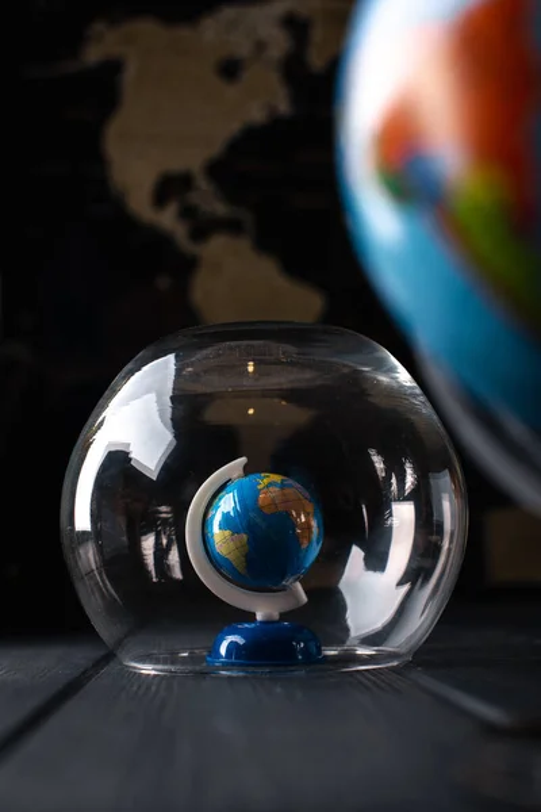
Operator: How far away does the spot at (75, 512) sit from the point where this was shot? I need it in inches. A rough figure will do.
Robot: 28 inches.
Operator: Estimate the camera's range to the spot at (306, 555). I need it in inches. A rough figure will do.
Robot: 27 inches.
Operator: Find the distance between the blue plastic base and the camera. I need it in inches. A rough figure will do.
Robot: 27 inches.
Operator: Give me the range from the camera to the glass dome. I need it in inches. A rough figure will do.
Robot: 28 inches.
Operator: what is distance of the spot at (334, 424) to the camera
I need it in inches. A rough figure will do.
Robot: 28 inches.
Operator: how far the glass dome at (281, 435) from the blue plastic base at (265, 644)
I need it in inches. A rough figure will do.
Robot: 3 inches.
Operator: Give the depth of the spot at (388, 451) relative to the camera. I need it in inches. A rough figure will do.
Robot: 28 inches.
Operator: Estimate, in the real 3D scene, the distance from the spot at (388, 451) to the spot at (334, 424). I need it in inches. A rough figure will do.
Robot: 1 inch.
